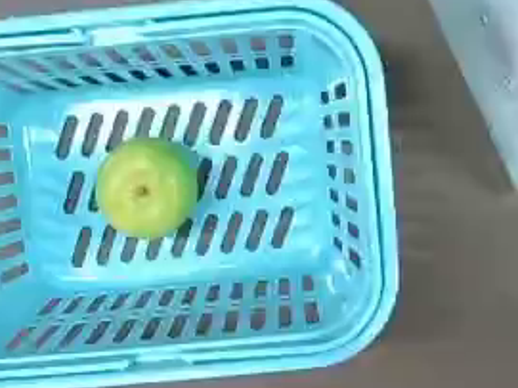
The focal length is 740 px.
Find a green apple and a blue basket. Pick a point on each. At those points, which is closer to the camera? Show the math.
Green apple: at (144, 188), depth: about 57.1 cm
Blue basket: at (373, 195), depth: about 45.9 cm
Depths: 45.9 < 57.1
Answer: blue basket
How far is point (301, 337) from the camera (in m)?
0.484
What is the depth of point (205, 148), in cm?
63.2
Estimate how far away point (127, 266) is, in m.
0.648
